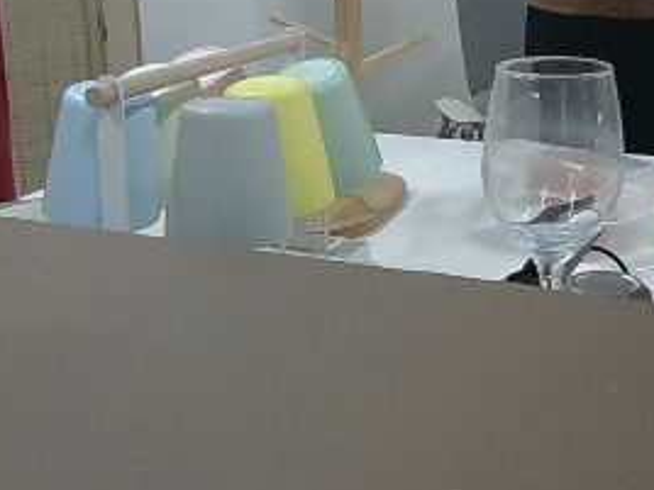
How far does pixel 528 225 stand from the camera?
58.7 cm

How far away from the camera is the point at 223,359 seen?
1.550ft

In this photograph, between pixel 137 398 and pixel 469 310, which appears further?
pixel 469 310

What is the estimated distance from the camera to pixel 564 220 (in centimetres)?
58.1

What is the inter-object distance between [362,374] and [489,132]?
19.2 cm

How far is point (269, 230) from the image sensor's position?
0.691 m

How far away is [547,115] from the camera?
1.867ft

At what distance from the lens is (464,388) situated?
43.4cm

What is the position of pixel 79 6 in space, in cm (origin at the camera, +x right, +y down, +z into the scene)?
(-41.7, -40.6, 194.9)

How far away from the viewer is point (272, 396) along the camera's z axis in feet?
1.438

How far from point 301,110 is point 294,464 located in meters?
0.385

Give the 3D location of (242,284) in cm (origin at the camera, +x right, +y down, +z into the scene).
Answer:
(-4.0, 1.8, 55.5)

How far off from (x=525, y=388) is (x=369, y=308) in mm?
105

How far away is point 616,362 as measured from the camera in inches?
17.70

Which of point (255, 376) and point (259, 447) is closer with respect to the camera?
point (259, 447)

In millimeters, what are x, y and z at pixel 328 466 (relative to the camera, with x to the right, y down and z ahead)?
(1, 73, 384)

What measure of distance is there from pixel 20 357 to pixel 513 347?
20.3 centimetres

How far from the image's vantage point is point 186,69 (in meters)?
0.747

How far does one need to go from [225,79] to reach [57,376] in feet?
1.218

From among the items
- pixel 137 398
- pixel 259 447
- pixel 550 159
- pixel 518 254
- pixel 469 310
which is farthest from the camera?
pixel 518 254

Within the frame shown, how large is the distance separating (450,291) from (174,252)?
0.155 m

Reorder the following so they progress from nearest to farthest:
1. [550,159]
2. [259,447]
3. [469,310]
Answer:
[259,447] < [469,310] < [550,159]

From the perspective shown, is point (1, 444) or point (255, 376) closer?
point (1, 444)
